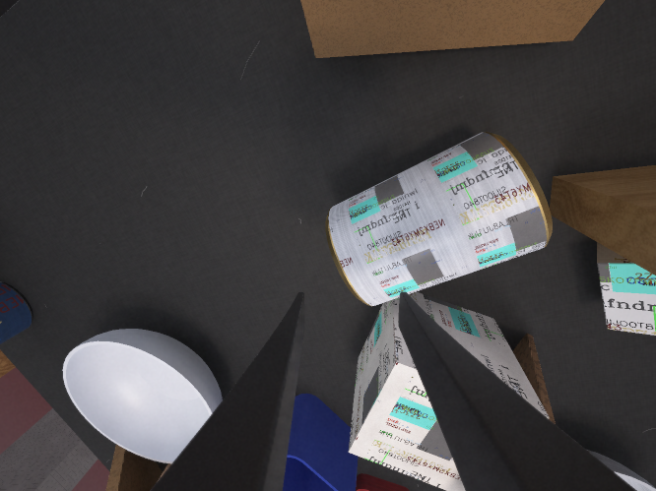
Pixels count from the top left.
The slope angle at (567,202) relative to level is 90 deg.
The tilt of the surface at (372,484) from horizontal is 90 deg.
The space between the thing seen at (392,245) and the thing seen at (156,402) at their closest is 7.6 inches.
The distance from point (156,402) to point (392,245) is 15.2 inches.
